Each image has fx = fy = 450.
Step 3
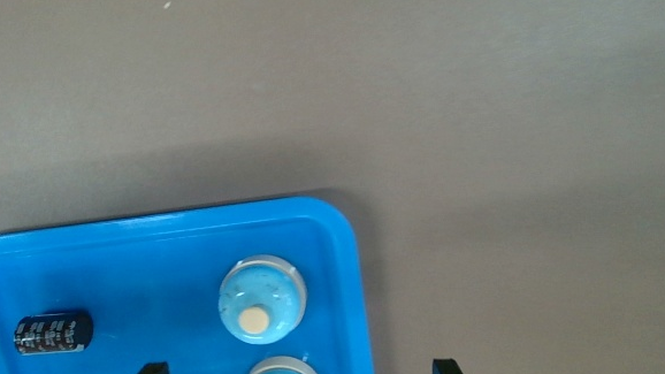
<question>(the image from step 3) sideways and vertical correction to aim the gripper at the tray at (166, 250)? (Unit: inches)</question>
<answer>Translate 4.5 inches left and 0.2 inches up.</answer>
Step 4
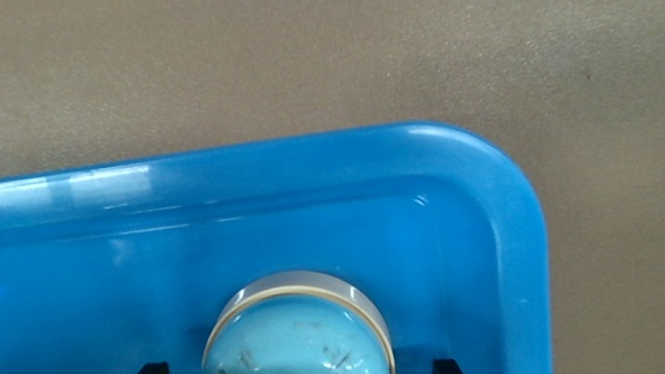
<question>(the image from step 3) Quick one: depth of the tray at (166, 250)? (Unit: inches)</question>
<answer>13.4 inches or so.</answer>
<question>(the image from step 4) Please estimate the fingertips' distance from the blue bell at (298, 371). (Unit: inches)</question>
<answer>The gap is 1.7 inches.</answer>
